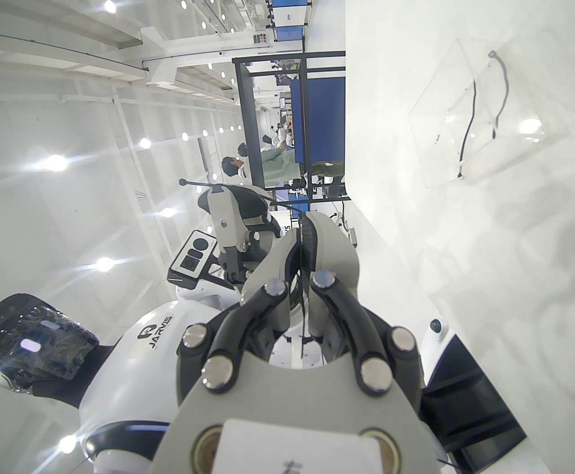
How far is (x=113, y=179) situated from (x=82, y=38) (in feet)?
7.43

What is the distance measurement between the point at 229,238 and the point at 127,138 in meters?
4.85

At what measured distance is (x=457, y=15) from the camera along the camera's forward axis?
19.1 cm

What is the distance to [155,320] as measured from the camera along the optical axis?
0.42 meters

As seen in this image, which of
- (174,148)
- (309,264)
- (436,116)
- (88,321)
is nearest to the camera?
(309,264)

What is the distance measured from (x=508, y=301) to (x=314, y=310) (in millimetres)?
194

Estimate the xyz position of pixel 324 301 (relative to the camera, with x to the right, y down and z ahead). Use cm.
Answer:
(1.3, 2.9, 8.4)

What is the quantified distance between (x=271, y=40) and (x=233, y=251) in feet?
20.83

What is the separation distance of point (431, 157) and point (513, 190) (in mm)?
116

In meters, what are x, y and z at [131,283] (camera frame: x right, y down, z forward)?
(-2.868, 0.975, 3.664)

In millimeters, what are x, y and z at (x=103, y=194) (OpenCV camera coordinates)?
(-3036, -546, 3247)

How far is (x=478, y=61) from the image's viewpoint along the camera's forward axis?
17.9cm

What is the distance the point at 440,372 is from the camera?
67.7cm

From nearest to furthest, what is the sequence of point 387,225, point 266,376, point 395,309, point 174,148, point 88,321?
point 266,376 < point 387,225 < point 395,309 < point 88,321 < point 174,148

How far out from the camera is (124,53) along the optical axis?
3764 mm

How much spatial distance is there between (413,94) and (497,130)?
15.3 cm

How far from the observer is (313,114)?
1686 mm

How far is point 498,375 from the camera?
7.26 inches

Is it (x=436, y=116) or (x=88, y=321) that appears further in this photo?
(x=88, y=321)

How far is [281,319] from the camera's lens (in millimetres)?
88

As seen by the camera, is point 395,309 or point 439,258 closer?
point 439,258

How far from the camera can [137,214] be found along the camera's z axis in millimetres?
3813

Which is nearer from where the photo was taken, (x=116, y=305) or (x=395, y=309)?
(x=395, y=309)
